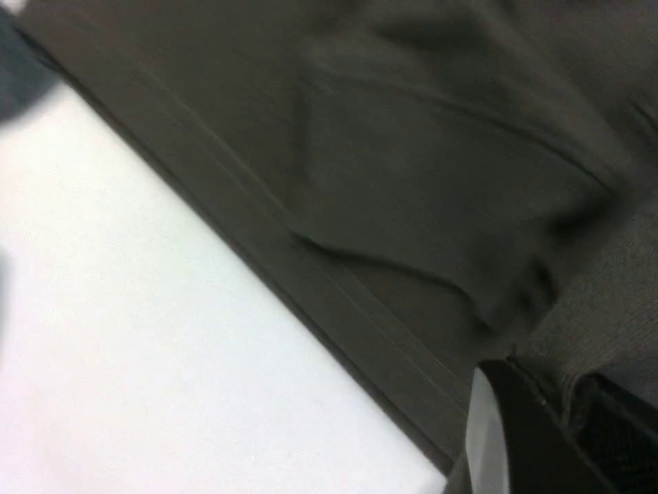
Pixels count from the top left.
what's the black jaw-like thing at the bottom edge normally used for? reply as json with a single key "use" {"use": "gripping and picking things up"}
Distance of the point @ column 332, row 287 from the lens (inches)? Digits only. 8.8
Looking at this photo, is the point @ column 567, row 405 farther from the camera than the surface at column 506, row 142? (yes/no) No
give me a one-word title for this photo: fabric
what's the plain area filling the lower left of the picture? it's a smooth white surface, maybe a tabletop.
